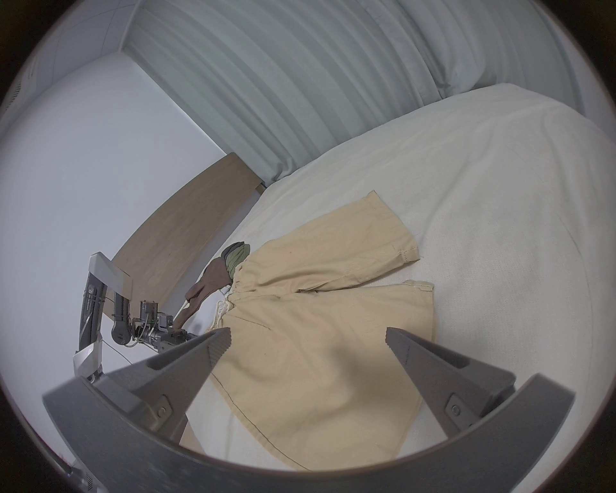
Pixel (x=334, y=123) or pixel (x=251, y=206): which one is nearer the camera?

Pixel (x=334, y=123) is closest.

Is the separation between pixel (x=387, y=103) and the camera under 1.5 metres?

yes

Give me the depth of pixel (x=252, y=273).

It's about 0.401 metres away.

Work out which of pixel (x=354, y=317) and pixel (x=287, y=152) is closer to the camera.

I'd say pixel (x=354, y=317).

